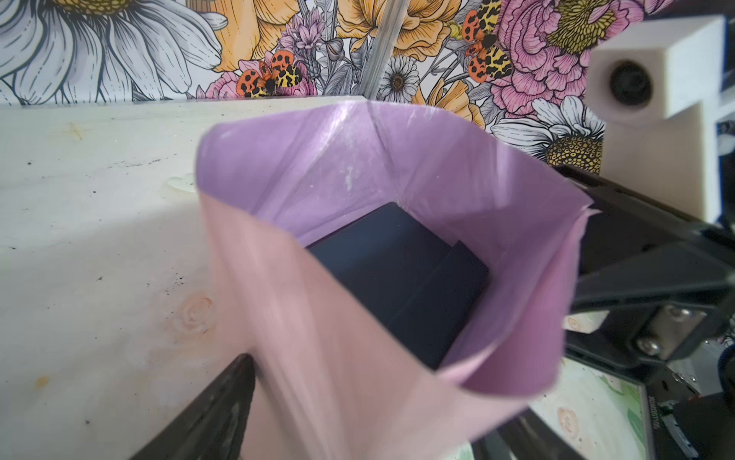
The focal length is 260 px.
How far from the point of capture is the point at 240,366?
0.279ft

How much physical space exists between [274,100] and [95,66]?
0.25 metres

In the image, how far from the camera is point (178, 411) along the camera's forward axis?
0.563 ft

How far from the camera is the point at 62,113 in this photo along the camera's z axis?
311 mm

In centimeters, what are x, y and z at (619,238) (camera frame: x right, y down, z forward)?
(12.7, 0.8, 12.6)

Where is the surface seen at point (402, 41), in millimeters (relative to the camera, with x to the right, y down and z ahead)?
(114, -436, 670)

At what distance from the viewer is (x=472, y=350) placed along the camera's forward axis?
0.10 m

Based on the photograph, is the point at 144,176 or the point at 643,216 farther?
the point at 144,176

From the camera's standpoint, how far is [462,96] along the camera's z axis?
0.62m

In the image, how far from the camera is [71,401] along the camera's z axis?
0.16 meters

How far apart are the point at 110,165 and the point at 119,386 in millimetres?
229

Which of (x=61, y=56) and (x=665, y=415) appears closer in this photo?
(x=665, y=415)

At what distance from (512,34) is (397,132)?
0.58 meters

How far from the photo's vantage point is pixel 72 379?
165 millimetres

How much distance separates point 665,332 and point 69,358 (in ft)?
1.09

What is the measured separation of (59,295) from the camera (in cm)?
19.2

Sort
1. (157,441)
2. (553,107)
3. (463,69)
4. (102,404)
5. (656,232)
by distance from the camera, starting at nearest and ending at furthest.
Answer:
(157,441)
(656,232)
(102,404)
(553,107)
(463,69)

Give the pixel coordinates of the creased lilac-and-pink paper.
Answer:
[358,167]

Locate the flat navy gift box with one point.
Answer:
(397, 274)
